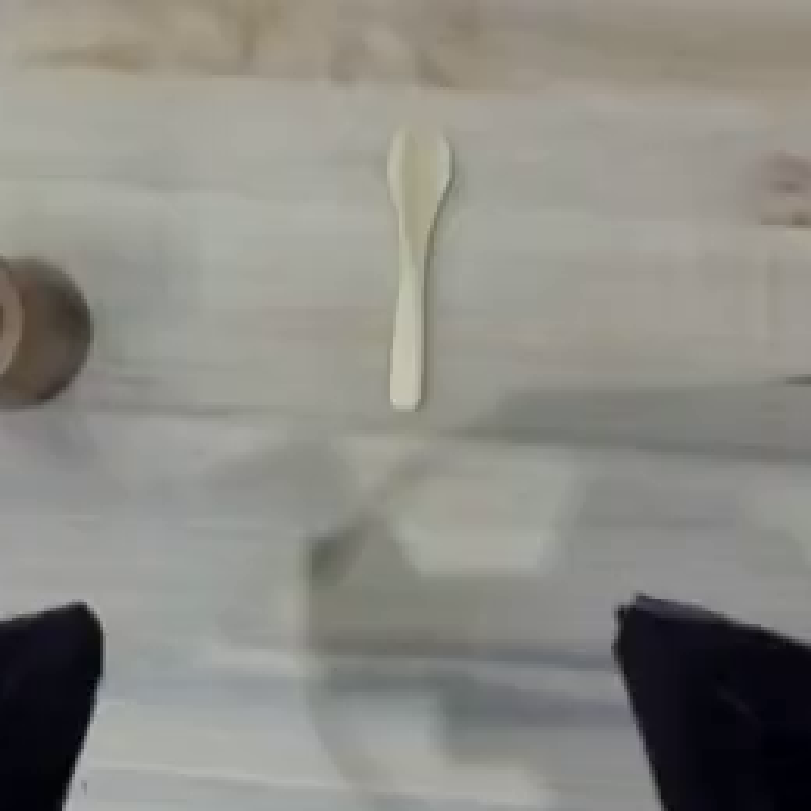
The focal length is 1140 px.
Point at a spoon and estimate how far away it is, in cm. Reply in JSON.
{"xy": [416, 263], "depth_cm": 44.6}
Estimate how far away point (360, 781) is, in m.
0.463
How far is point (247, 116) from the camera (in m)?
0.448
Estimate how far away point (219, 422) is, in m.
0.456
